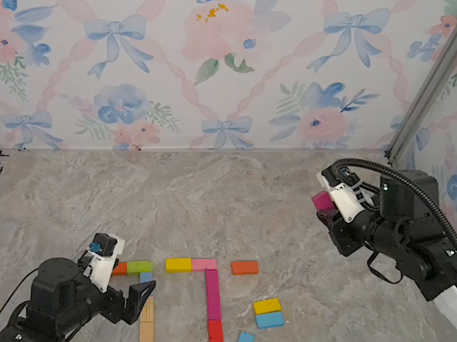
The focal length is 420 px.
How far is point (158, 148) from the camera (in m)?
1.26
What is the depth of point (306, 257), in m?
1.02
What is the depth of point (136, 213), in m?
1.10
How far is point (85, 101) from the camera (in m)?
1.14
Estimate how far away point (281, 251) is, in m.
1.03
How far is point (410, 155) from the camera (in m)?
1.21
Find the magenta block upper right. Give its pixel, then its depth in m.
(214, 300), 0.944 m
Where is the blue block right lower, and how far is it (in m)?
(264, 321), 0.912 m
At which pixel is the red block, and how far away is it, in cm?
(217, 340), 88.6 cm
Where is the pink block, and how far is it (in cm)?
(199, 265), 99.1 cm
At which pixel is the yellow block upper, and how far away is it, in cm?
(172, 265), 98.7 cm
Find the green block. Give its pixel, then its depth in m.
(134, 267), 0.983 m
